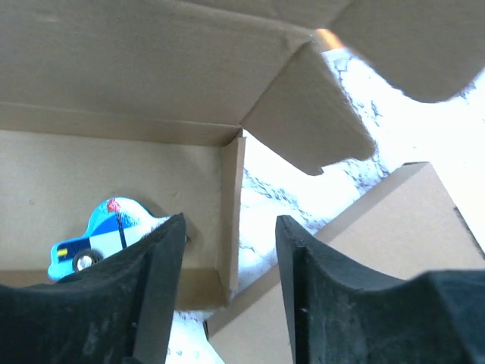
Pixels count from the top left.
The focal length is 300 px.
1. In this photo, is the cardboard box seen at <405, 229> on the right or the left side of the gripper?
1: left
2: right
2
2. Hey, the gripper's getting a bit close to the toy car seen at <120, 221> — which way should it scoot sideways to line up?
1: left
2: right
1
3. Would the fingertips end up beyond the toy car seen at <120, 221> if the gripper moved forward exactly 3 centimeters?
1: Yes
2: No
1
